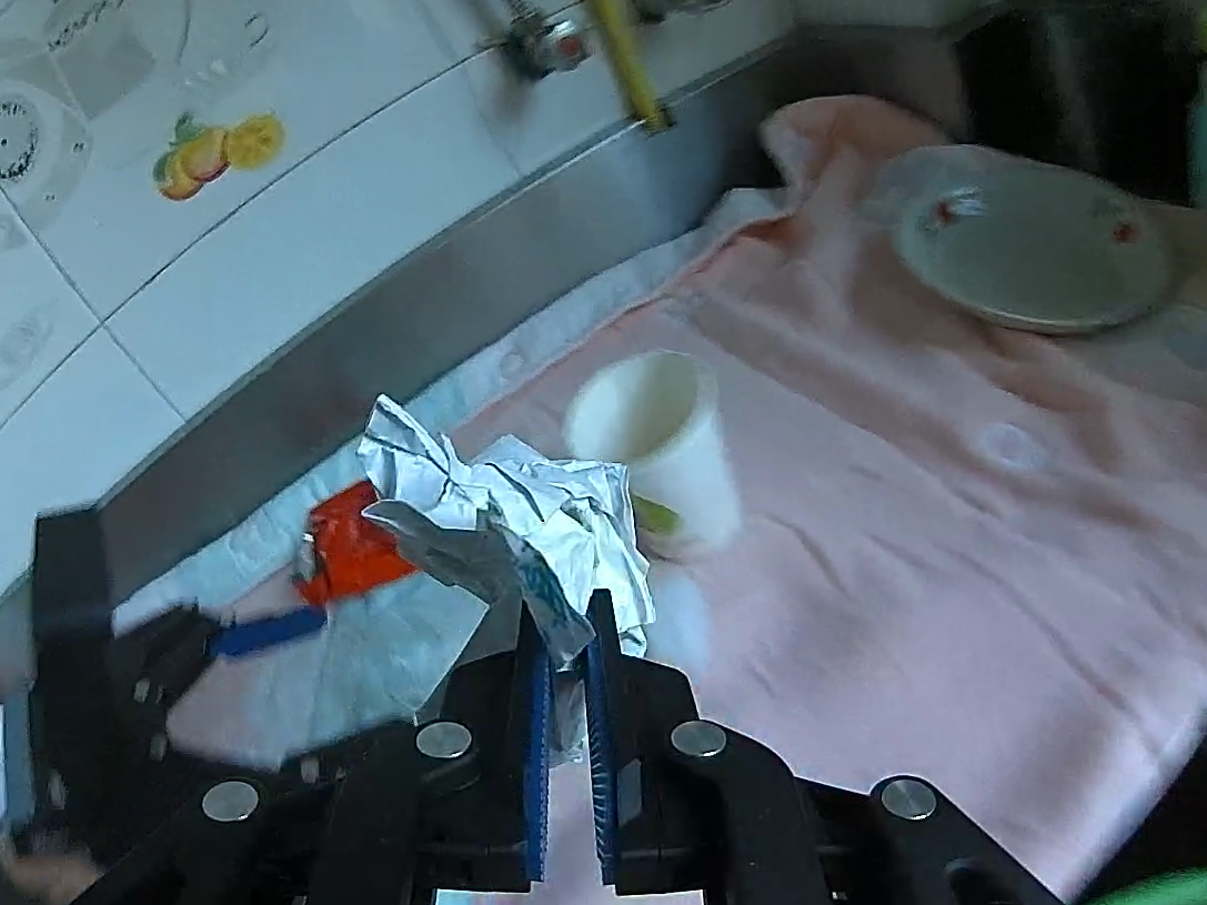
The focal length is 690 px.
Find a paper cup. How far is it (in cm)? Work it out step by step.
Location: (647, 415)
Edge pixels: (630, 358), (669, 557)
Size in pixels = √((669 - 630)² + (557 - 358)²) = 203 px
Real size ≈ 9.8 cm
Depth = focal length · real size / size in pixels = 690 · 9.8 / 203 = 33.3 cm
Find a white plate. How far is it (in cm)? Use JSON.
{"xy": [1031, 244], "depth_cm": 35.3}
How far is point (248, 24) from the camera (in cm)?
37.9
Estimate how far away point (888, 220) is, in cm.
42.6
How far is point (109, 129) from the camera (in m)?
0.37
